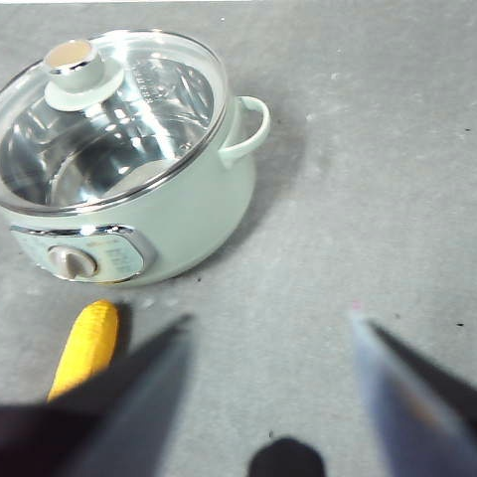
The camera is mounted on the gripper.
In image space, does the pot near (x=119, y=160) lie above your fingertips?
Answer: yes
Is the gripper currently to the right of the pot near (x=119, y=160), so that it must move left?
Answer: yes
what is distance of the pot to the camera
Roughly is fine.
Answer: 49 cm
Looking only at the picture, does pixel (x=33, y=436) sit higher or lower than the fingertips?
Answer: lower
